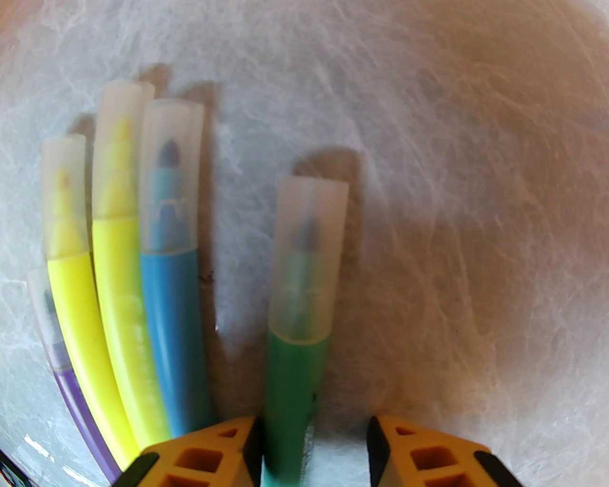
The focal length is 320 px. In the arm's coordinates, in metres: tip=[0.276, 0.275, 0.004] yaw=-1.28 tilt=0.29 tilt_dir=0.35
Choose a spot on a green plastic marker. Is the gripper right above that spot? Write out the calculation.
Green plastic marker: pixel (295, 381)
Spot straight below the gripper: (315, 421)
Gap right in the image ≈ -0.005 m
Gap up in the image ≈ 0.023 m
Image right, in the arm's axes = (cos(yaw), sin(yaw)) = (cos(-1.28), sin(-1.28)) = (0.287, -0.958)
Image up, in the arm's axes = (-sin(yaw), cos(yaw)) = (0.958, 0.287)
Move = gap right × image right + gap up × image up = -0.005 × (0.287, -0.958) + 0.023 × (0.958, 0.287) = (0.021, 0.011) m
New position = tip + move = (0.276, 0.275) + (0.021, 0.011) = (0.297, 0.286) m
Length of the move = √(0.021² + 0.011²) = 0.024 m
Lined up (within 0.02 m)? 0.024 ≥ 0.02, so no
